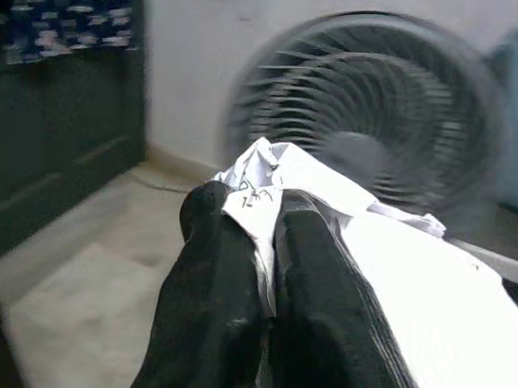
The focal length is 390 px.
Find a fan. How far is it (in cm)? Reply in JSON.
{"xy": [381, 95], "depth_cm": 35.1}
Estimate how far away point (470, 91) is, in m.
0.329
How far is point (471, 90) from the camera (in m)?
0.328
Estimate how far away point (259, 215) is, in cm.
7.4
